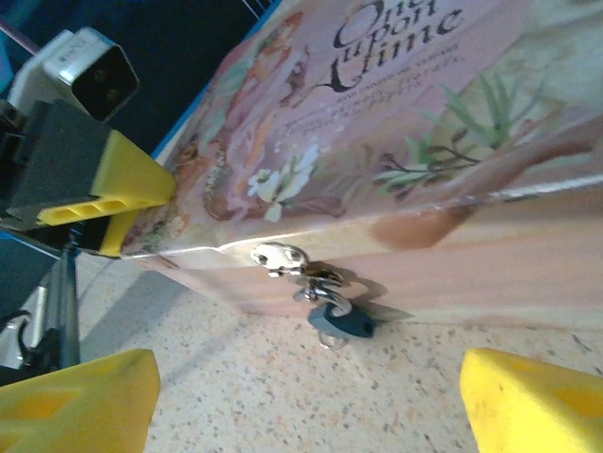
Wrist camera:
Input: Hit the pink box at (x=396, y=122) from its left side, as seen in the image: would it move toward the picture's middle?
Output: no
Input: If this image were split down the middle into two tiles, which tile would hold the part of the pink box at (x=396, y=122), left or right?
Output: right
